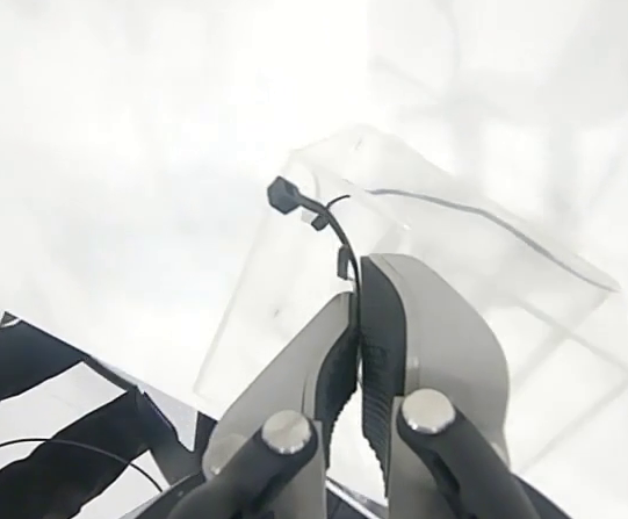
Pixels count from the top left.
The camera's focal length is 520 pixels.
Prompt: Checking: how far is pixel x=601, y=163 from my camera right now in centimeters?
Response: about 12.9cm

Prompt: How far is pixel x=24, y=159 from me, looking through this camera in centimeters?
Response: about 22.7cm

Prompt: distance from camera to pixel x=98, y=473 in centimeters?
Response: about 90.4cm

